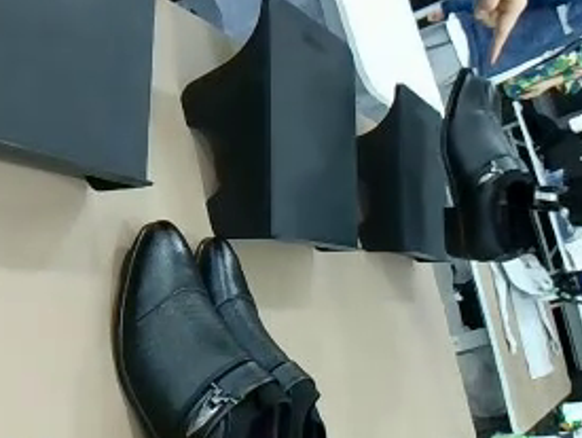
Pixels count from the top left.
Camera-wise, the point at x=307, y=197 or the point at x=424, y=202, which is closer?
the point at x=307, y=197
Distance of the point at x=144, y=326 relative to the point at x=202, y=144? Roughly is fine.
~10 inches
The point at x=125, y=170 is how far from the camera? Roughly is fine.
~21 inches
Let me know the depth of the point at x=504, y=299. Roughly is fine.
~94 inches
Given the point at x=144, y=326 and the point at x=426, y=369, return the one closer to the camera.
the point at x=144, y=326
I'm checking: the point at x=202, y=144 further than 10 inches from the camera? True or false?
true
